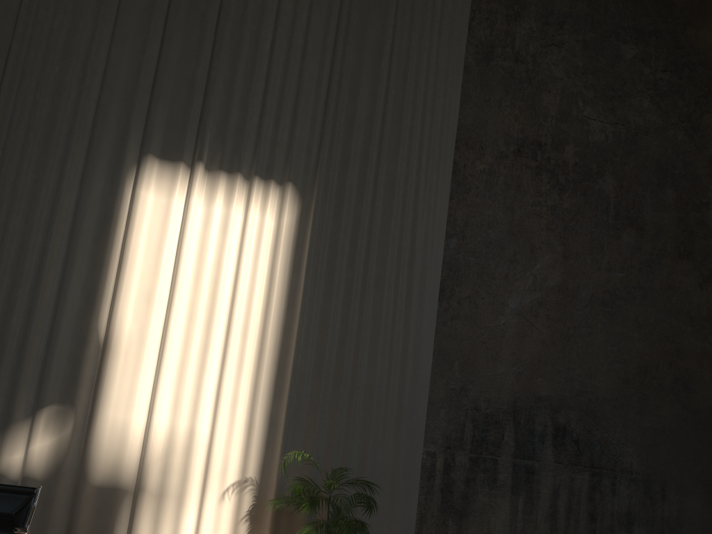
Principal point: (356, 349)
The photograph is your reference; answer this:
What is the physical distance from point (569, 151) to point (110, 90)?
5.67 metres

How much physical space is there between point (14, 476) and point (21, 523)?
3.47 feet

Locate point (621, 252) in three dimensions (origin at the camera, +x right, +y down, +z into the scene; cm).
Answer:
(345, -126, 793)

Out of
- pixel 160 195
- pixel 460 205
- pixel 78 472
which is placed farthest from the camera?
pixel 460 205

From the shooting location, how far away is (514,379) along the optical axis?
24.4 ft

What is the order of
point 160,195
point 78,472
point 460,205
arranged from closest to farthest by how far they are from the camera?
point 78,472 → point 160,195 → point 460,205

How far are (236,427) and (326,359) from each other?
1226mm

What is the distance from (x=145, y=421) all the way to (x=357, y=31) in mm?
5271

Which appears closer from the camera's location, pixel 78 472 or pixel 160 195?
pixel 78 472

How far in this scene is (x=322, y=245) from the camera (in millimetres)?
7063

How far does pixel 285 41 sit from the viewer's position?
7.31m

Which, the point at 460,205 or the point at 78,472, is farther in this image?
the point at 460,205

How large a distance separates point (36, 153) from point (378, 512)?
214 inches

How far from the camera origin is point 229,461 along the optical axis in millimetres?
6535

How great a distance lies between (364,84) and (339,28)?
0.74 meters

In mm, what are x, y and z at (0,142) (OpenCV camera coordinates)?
(-3839, -2239, 6595)

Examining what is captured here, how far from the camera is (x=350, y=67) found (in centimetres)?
742

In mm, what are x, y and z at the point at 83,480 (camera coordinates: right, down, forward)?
(-2774, 1326, 6211)

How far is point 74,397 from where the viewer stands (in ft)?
20.8

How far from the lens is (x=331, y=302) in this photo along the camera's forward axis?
6.95 m

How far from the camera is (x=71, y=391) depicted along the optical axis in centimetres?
634

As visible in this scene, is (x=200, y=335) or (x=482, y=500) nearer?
(x=200, y=335)

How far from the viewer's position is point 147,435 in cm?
638
